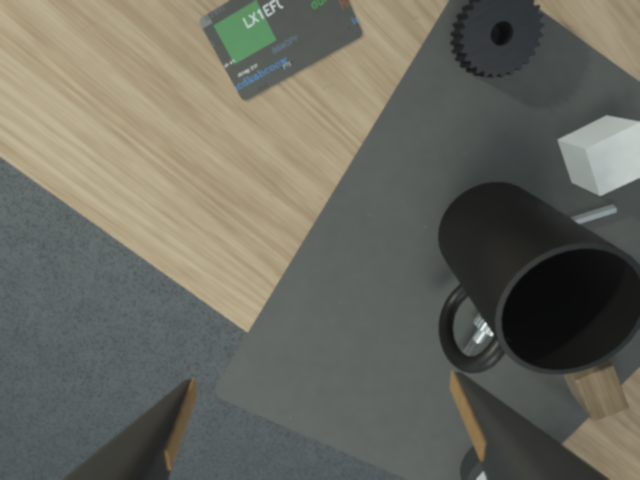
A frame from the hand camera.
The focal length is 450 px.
I'm wondering how far the cube near <603, 154> is from the mug near <551, 299>. (Unit: meters) Digits only.
Answer:
0.093
Which has more distance from the camera: the bolt near <477, 336> or the gear near <510, 40>?
Answer:
bolt
Find the depth of the block near <598, 391>. (Unit: meters) Digits only.
Answer:
0.338
So is the cube near <603, 154> further from the camera than 0.1 m, would you say? True or false?
Answer:
true
Estimate how far from the lens the surface at <476, 150> is. (Unit: meters) Digits only.
Answer:
0.303
What's the camera depth reading for the card near <276, 38> in meters? Digits only.
Answer:
0.276
Between the surface at <249, 396> and the mug near <551, 299>, what's closest to the camera?
Answer:
mug near <551, 299>
